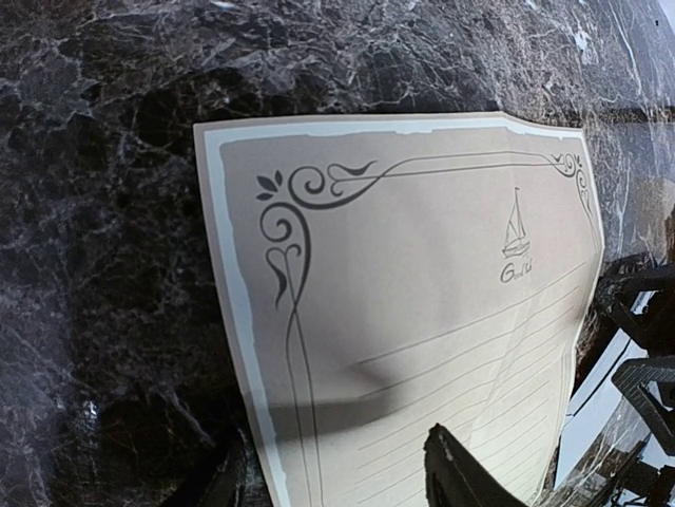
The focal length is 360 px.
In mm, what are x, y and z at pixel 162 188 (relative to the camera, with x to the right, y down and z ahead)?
(-38, -15, 77)

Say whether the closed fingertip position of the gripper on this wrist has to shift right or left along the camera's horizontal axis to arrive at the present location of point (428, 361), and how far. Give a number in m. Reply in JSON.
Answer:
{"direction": "right", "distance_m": 0.030}

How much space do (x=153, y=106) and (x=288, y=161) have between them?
3.6 centimetres

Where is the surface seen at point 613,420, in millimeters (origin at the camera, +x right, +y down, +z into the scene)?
(307, 178, 277)

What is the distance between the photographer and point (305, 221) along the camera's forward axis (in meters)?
0.09

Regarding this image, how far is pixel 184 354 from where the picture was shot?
8.4 centimetres

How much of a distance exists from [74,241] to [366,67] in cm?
8.9

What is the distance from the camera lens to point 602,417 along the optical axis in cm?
24.5

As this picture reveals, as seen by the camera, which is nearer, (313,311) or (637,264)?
(313,311)

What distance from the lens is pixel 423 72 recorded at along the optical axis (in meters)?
0.10

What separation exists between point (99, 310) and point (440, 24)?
0.13 meters

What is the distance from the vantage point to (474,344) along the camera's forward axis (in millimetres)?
121

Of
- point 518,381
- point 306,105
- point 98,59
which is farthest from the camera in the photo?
point 518,381

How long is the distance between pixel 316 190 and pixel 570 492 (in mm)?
406

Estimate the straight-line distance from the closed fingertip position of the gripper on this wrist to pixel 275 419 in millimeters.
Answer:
19

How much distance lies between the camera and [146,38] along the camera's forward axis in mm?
68

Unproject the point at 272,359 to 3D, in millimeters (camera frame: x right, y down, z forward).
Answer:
(-15, 27, 91)

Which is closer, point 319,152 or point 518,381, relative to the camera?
point 319,152

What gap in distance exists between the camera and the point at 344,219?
9.5 centimetres

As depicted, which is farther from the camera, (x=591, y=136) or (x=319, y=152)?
(x=591, y=136)

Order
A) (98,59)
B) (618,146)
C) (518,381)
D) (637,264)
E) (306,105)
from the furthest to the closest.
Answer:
(637,264) → (618,146) → (518,381) → (306,105) → (98,59)

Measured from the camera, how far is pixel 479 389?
5.25 inches

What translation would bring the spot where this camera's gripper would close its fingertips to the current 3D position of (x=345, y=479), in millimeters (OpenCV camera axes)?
(3, 25, 19)

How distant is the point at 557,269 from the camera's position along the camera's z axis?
0.15 meters

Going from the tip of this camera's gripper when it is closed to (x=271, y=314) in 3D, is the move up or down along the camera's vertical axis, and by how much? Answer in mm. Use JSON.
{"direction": "up", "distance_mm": 39}

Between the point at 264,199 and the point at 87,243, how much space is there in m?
0.04

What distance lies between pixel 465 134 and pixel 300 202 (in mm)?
64
